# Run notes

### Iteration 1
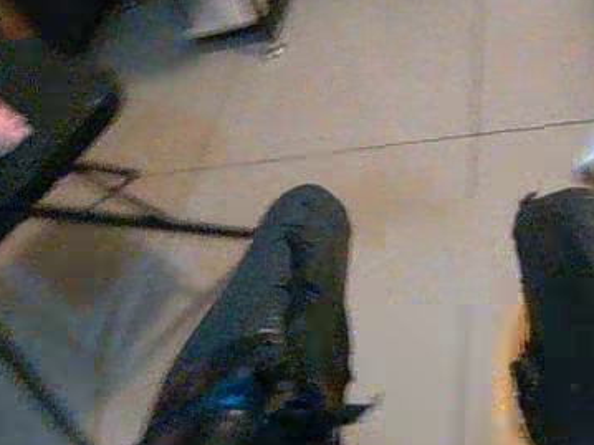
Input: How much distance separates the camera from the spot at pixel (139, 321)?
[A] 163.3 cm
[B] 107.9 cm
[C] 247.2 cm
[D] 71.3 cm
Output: B
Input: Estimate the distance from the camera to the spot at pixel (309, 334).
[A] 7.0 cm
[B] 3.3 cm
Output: A

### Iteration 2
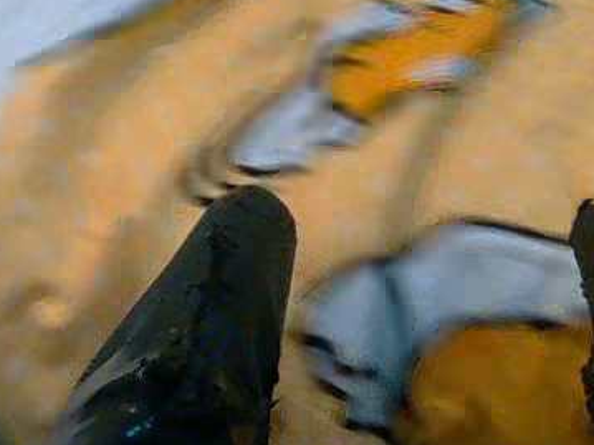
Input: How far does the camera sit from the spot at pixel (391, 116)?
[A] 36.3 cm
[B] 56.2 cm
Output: A
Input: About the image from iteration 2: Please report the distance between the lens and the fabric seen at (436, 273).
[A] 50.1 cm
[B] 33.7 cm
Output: B
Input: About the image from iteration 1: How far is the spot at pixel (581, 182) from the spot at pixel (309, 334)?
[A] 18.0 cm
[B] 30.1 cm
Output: B
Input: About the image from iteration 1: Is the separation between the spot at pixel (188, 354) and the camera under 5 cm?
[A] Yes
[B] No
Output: B
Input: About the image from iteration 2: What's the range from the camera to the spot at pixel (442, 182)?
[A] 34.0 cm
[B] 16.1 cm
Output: A
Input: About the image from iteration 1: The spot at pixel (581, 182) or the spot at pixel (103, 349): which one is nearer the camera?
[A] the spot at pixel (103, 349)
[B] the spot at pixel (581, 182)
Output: B
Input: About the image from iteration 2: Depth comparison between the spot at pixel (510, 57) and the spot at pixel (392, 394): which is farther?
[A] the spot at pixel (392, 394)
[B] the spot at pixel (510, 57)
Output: B
